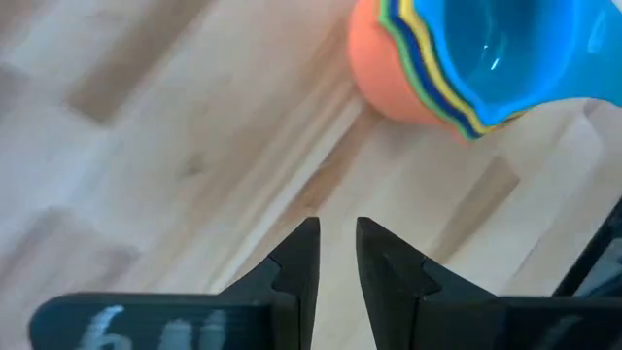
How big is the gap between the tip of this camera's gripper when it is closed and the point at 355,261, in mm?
83

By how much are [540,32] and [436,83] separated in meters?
0.048

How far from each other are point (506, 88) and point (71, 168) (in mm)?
178

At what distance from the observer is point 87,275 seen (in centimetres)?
14.1

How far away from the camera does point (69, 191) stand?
133mm

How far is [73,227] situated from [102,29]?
8.5 cm

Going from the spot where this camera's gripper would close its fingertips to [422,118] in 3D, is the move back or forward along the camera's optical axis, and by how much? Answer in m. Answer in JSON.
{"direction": "forward", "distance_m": 0.022}

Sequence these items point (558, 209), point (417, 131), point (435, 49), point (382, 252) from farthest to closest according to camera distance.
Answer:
point (558, 209), point (417, 131), point (435, 49), point (382, 252)

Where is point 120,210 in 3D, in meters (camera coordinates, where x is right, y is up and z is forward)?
(-0.087, -0.015, 0.141)

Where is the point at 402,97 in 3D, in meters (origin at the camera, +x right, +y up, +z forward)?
(0.037, 0.032, 0.128)

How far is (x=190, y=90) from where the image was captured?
141 mm

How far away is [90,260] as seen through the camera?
0.140 m

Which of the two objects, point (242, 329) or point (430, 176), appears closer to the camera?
point (242, 329)

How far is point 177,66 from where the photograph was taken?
0.451ft

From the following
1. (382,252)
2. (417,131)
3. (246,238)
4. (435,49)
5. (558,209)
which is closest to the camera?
(382,252)

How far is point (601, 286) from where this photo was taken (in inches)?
9.82

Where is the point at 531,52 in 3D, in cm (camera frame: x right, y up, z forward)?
(8.3, 4.7, 11.8)

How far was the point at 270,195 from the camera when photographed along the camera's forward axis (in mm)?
162

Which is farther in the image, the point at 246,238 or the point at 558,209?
the point at 558,209

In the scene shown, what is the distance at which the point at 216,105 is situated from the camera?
14.5 cm

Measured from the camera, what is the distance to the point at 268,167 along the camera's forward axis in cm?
15.9

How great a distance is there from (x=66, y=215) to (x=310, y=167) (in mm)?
112

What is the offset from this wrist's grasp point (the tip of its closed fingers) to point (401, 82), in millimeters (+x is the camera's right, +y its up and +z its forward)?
(24, 55, 10)

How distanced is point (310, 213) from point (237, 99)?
0.069 metres

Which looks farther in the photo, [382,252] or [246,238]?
[246,238]

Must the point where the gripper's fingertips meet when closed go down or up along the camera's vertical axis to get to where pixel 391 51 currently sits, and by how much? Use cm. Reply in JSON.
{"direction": "up", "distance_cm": 6.5}

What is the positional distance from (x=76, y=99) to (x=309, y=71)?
10.2cm
